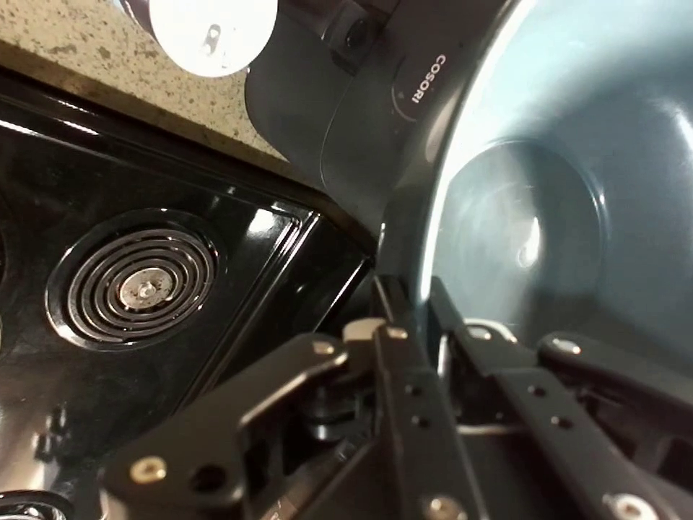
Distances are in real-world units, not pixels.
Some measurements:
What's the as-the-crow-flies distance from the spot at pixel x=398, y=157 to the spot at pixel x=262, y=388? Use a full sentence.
Between the spot at pixel x=398, y=157 and the spot at pixel x=262, y=388, the distance is 0.302 meters.
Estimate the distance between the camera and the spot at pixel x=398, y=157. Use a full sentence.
In camera coordinates, the spot at pixel x=398, y=157 has a depth of 0.385 meters.
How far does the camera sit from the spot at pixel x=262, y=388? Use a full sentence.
The z-distance from the camera to the spot at pixel x=262, y=388 is 0.105 meters.
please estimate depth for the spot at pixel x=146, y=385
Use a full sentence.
The distance from the camera to the spot at pixel x=146, y=385 is 0.626 meters.
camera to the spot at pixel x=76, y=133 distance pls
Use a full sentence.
From the viewpoint of this photo, the spot at pixel x=76, y=133 is 0.407 meters away.
